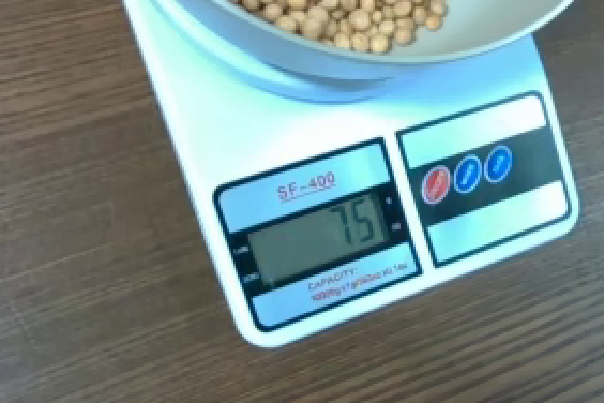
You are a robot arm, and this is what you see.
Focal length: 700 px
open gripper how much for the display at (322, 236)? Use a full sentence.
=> The display at (322, 236) measures 19 mm across.
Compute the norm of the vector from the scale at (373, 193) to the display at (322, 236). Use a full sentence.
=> The direct distance between the scale at (373, 193) and the display at (322, 236) works out to 26 mm.
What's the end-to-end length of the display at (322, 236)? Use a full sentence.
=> The longest measurement of the display at (322, 236) is around 51 mm.
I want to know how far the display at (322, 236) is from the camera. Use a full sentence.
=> The display at (322, 236) is at a depth of 258 mm.
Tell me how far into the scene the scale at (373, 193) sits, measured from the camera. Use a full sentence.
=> The image puts the scale at (373, 193) at a depth of 264 mm.
